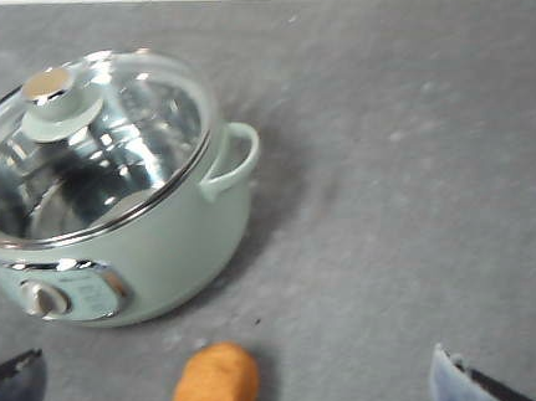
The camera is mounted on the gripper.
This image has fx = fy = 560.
Prompt: Treated as a south-up map, would the knob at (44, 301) lie to the north of the potato?
Response: no

Prompt: Does the left half of the photo contain more or less of the knob than the right half?
Response: more

Prompt: Suppose the picture is reflected across a vertical line. Would the knob then sit to the left or right of the potato?
Response: right

